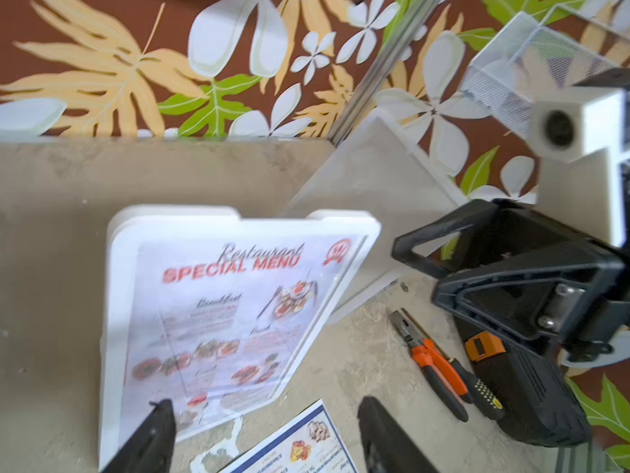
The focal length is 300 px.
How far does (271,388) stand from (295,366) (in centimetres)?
3.3

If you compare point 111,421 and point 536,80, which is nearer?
point 111,421

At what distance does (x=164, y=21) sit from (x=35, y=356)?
0.38 meters

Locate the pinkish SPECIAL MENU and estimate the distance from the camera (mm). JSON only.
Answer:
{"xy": [229, 314], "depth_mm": 177}

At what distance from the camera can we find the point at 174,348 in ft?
0.54

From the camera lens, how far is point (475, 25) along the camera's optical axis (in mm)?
632

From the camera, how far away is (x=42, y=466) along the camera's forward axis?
0.615ft

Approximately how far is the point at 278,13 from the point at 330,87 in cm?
24.0

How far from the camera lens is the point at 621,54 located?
528 millimetres

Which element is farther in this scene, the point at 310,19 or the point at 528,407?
the point at 310,19

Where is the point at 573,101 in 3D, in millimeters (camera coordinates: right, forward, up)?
(132, 181, 66)

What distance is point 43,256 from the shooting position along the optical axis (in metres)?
0.26

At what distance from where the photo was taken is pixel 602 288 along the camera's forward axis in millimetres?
184

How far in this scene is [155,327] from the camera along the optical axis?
0.15 m

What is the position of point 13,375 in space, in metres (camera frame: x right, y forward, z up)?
(-0.240, 0.203, -0.104)

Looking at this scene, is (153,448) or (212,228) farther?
(212,228)

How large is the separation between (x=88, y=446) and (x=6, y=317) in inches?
4.93

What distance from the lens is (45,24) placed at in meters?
0.29
